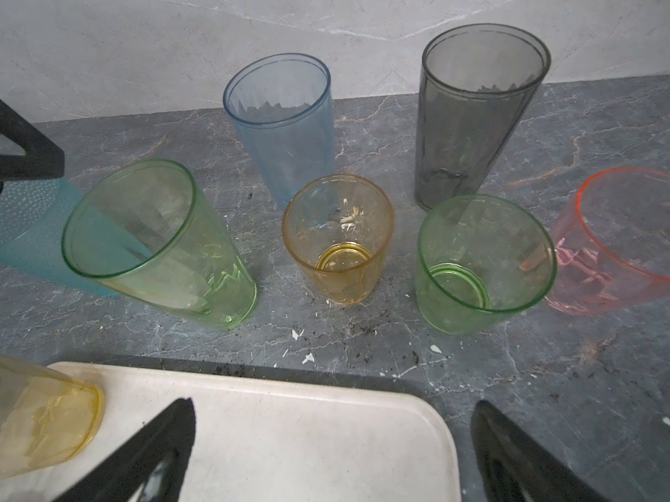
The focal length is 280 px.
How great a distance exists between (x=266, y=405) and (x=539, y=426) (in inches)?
8.30

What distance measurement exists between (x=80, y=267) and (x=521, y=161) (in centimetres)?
41.1

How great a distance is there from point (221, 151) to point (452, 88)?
32.2cm

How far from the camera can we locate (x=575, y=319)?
24.0cm

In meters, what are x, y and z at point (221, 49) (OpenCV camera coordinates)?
(-0.162, -0.268, 0.400)

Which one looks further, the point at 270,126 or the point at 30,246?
the point at 30,246

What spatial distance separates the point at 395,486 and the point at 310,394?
85 mm

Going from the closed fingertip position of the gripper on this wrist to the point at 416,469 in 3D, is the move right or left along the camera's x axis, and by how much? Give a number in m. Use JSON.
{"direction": "right", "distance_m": 0.058}

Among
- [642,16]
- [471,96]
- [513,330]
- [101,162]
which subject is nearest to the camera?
[471,96]

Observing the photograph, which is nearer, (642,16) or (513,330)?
(513,330)

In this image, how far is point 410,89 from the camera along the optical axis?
0.411 m

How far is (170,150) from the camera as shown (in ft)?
1.361

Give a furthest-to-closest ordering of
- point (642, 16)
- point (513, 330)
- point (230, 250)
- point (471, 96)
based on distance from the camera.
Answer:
point (642, 16) → point (513, 330) → point (230, 250) → point (471, 96)

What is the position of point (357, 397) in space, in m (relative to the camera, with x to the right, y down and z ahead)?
(0.018, 0.110, 0.227)

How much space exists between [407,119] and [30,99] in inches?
25.34

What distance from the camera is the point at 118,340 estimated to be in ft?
0.930

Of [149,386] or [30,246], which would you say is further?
[149,386]

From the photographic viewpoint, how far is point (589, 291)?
20.5cm

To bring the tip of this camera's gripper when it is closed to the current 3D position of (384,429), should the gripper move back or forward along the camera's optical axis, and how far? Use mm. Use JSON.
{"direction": "forward", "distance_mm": 122}

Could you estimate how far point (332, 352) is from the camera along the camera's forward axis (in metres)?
0.251

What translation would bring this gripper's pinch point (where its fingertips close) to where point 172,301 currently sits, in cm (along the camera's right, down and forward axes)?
(-10.9, -2.0, 9.3)

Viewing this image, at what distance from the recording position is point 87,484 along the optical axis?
0.216 ft

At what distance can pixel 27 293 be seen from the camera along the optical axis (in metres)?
0.326

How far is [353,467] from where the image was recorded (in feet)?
0.682

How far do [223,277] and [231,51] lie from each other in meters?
0.350

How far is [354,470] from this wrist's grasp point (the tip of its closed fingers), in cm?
15.1

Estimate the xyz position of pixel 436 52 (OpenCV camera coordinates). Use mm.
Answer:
(77, -141, 215)
